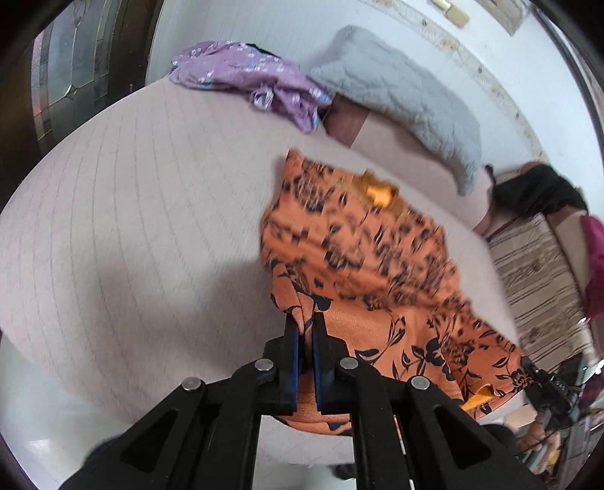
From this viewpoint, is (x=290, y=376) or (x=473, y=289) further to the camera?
(x=473, y=289)

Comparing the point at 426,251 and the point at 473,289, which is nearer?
the point at 426,251

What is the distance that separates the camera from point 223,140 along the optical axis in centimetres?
38.4

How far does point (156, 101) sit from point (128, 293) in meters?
0.485

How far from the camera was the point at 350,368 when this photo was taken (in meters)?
0.073

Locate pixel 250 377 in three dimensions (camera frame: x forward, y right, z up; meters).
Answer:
(0.068, -0.017, -0.039)

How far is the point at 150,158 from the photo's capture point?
29.2cm

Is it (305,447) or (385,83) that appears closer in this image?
(305,447)

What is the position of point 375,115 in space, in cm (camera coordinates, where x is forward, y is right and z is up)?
(55.3, 21.3, 41.5)

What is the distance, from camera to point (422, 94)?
47.8 cm

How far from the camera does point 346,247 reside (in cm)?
34.1

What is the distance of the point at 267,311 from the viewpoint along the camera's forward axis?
253 mm

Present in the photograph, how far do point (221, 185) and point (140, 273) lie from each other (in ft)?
0.585

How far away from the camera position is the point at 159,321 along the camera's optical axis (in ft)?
0.640

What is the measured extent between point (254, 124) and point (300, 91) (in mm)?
147

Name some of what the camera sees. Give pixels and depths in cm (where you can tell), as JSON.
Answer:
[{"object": "purple floral garment", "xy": [249, 79], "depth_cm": 43.1}, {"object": "pale quilted bed", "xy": [131, 225], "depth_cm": 22.8}, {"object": "striped cloth", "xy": [536, 279]}, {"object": "grey pillow", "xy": [404, 98], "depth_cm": 46.5}]

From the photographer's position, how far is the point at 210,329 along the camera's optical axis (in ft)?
0.705

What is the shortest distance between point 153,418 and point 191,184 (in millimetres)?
322
